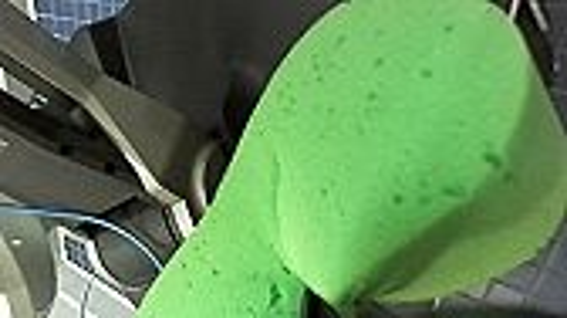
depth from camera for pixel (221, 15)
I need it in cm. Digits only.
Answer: 29.4
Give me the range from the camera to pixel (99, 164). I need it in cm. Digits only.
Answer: 20.3
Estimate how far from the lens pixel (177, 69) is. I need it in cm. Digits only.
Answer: 34.9
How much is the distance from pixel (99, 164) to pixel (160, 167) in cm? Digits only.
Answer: 4.0
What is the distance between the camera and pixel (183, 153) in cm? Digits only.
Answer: 23.4
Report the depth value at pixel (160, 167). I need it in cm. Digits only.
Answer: 21.7
